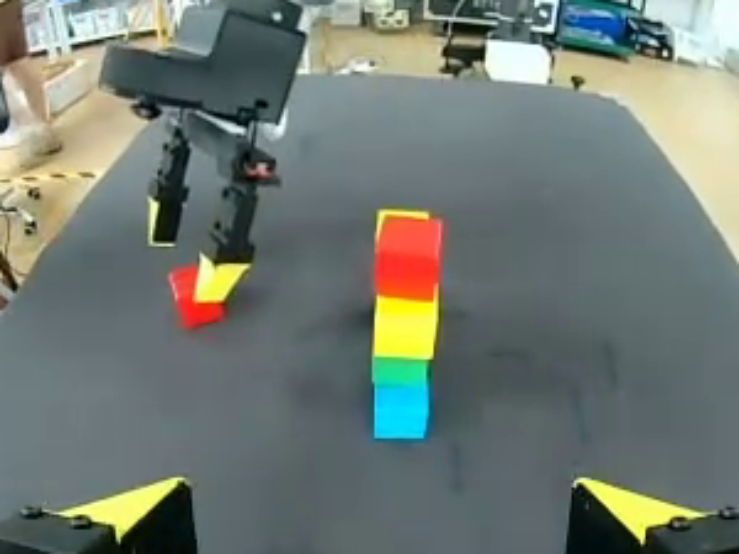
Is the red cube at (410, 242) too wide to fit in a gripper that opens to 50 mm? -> no
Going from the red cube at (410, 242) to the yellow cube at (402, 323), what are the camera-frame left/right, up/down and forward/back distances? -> left by 3 mm / down by 39 mm / forward by 15 mm
